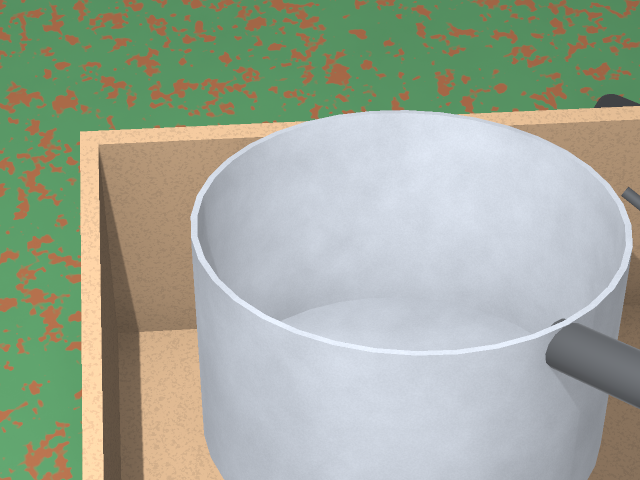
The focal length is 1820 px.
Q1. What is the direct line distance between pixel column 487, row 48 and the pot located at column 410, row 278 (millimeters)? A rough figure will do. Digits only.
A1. 289

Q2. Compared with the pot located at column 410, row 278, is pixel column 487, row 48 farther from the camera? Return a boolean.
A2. True

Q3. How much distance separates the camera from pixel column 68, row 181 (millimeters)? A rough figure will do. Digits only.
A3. 1120

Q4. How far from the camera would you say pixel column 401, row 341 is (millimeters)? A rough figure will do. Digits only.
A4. 934

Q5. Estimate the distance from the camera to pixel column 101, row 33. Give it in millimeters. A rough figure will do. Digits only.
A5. 1198

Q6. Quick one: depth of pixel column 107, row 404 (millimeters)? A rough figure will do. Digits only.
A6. 872

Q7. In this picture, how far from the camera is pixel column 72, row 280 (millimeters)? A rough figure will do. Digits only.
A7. 1075

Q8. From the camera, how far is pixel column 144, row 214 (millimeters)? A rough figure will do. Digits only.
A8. 965

